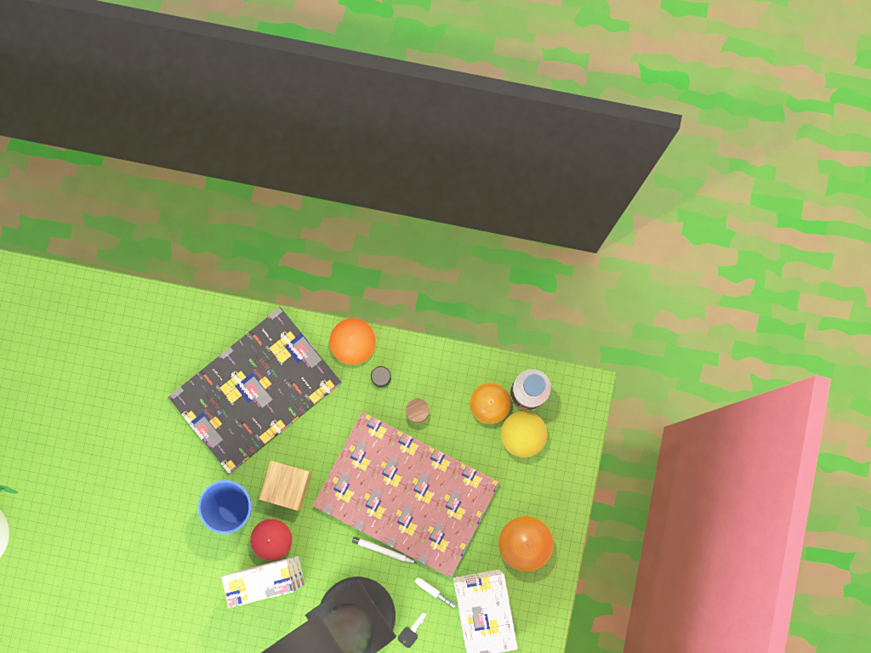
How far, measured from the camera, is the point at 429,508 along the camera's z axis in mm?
2186

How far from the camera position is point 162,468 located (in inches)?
87.02

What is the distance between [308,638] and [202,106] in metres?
1.348

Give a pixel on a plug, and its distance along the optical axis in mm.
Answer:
(434,592), 2181 mm

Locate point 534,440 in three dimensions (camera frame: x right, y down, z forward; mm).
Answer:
(141, 161, 2156)

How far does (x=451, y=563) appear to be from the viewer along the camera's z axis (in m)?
2.177

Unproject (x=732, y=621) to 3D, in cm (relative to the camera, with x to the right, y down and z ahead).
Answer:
(41.5, 41.2, 212.1)

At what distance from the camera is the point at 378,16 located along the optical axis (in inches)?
127.96

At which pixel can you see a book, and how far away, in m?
(406, 494), 2.188 m

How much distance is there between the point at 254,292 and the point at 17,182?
0.555m

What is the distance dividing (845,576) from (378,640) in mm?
1484

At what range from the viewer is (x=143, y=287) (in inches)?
88.24

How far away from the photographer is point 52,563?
2.193 meters

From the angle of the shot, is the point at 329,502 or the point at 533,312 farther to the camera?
the point at 533,312

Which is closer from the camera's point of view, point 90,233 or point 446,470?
point 446,470

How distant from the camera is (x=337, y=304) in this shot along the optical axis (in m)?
3.176

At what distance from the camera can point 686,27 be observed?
128.00 inches

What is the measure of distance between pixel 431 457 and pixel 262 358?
28.6 cm

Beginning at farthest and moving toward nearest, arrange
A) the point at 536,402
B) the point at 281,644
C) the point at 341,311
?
the point at 341,311 > the point at 536,402 > the point at 281,644
